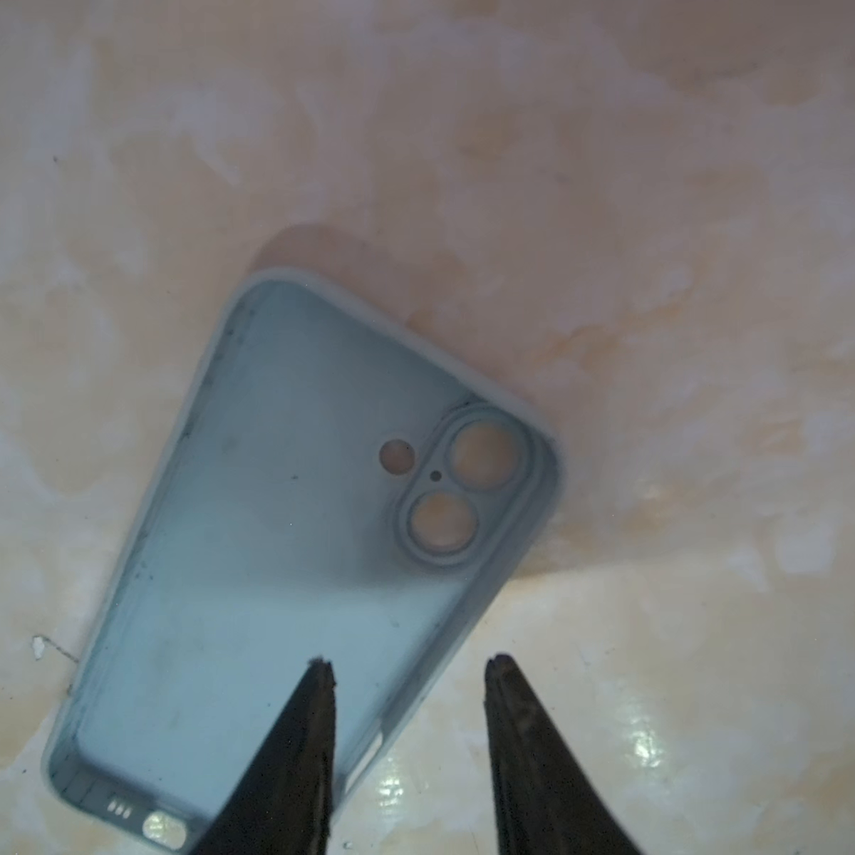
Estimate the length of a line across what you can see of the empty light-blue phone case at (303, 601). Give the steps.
Actual size: about 8.2 cm
Edges: (140, 513), (438, 675)
Size in pixels = sqrt((438 - 140)^2 + (675 - 513)^2) = 339 px
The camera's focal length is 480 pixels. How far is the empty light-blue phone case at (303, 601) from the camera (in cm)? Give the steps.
Distance from the camera = focal length * actual size / size in pixels = 480 * 8.2 / 339 = 11.6 cm
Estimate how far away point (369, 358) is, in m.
0.100
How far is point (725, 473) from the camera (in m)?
0.104
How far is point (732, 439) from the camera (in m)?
0.101
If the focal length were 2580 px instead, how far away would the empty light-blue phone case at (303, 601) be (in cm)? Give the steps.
Distance from the camera = focal length * actual size / size in pixels = 2580 * 8.2 / 339 = 62.4 cm
